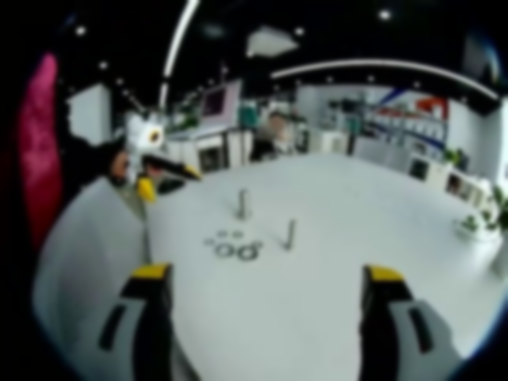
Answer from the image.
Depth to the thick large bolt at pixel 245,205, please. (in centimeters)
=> approx. 36.7 centimetres
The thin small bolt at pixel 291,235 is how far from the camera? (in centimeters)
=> approx. 27.9 centimetres
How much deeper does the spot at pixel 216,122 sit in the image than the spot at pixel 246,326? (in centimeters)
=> approx. 68.5 centimetres
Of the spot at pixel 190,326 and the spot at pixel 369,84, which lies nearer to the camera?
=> the spot at pixel 190,326
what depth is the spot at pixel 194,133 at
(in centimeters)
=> approx. 70.3 centimetres
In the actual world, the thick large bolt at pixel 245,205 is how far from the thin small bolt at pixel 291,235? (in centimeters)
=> approx. 13.1 centimetres
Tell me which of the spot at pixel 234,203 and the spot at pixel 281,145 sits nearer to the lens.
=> the spot at pixel 234,203
